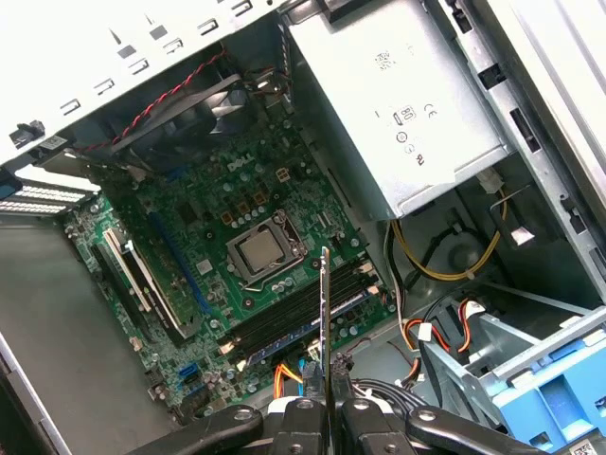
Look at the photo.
Quick one: depth of pixel <516, 325>? Report lengths in cm. Return JSON. Answer: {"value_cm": 26.1}
Quick one: depth of pixel <340, 235>? Report lengths in cm. Return JSON. Answer: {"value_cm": 35.2}
nearer the camera? pixel <539, 435> or pixel <149, 243>
Return JSON. Answer: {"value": "pixel <539, 435>"}
Depth reading at pixel <91, 26>? Report lengths in cm. Return JSON. Answer: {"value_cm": 37.4}
Quick one: depth of pixel <122, 87>? Report lengths in cm. Return JSON. Answer: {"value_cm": 20.5}
Estimate the camera's range to pixel <309, 50>. Report lengths in cm. Return JSON. Answer: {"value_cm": 22.1}
